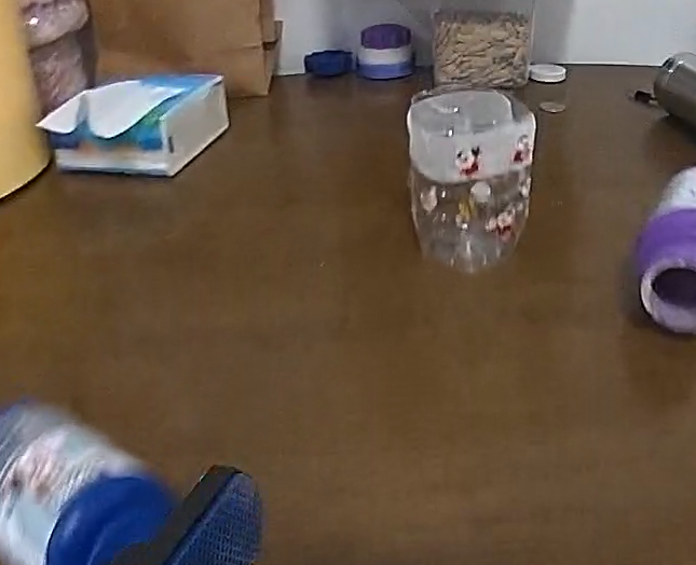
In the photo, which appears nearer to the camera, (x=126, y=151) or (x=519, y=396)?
(x=519, y=396)

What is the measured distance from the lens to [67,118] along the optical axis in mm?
505

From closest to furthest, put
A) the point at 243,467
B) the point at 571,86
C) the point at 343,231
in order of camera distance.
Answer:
1. the point at 243,467
2. the point at 343,231
3. the point at 571,86

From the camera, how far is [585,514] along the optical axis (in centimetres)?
23.6

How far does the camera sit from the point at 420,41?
2.323ft

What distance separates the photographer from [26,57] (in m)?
0.541

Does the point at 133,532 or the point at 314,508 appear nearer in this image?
the point at 133,532

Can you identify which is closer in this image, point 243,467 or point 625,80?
point 243,467

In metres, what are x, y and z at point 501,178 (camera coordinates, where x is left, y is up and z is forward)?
(-0.078, 0.054, 0.335)

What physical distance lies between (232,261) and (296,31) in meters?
0.398

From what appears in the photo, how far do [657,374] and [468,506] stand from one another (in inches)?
4.69

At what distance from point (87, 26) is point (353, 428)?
2.011ft

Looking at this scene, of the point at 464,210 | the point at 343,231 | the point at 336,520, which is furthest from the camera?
the point at 343,231

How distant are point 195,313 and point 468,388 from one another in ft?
0.537

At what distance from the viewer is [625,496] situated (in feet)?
0.785

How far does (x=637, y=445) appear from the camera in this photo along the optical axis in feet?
0.852

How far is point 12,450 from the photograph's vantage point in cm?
21.2

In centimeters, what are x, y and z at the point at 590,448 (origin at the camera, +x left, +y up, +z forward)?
(-10.1, -7.1, 26.3)

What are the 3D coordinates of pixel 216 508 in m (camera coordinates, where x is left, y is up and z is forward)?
(0.022, -0.034, 0.099)

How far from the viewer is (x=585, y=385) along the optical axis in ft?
0.963

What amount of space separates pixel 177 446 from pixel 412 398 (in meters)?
0.112

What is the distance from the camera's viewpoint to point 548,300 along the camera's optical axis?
0.350 m

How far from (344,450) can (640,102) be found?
0.485 meters
